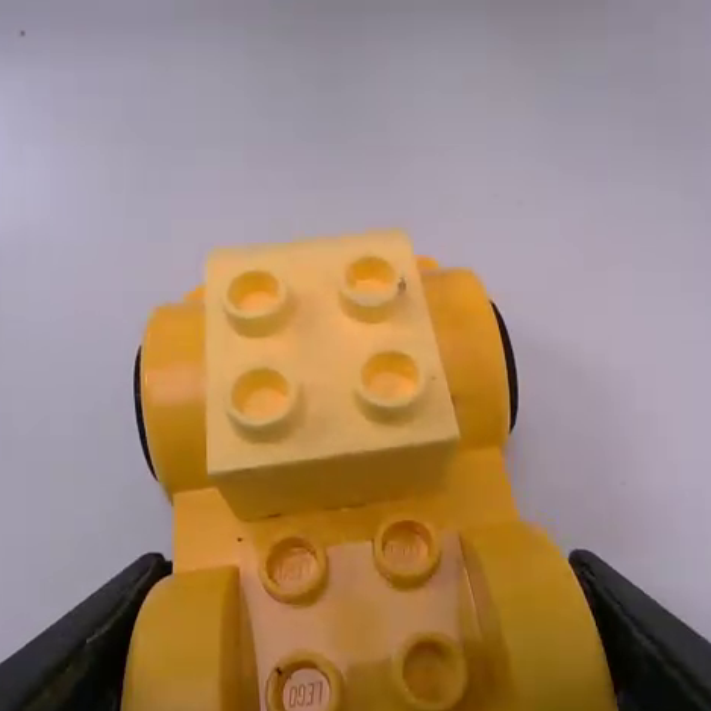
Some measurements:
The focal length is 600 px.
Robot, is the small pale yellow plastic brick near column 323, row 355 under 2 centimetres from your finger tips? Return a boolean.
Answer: false
